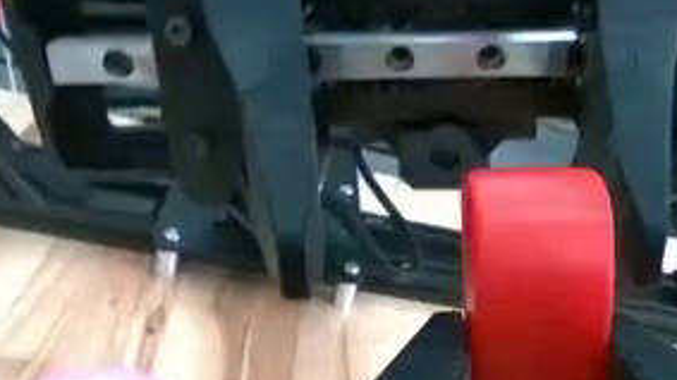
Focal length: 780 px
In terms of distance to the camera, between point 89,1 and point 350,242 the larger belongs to point 350,242.
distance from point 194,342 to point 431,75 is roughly 29.1 cm
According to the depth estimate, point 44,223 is 48.1 cm from the camera.
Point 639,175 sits 11.1 cm from the camera.
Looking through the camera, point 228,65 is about 13.4 cm away.
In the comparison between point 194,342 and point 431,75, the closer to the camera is point 431,75.
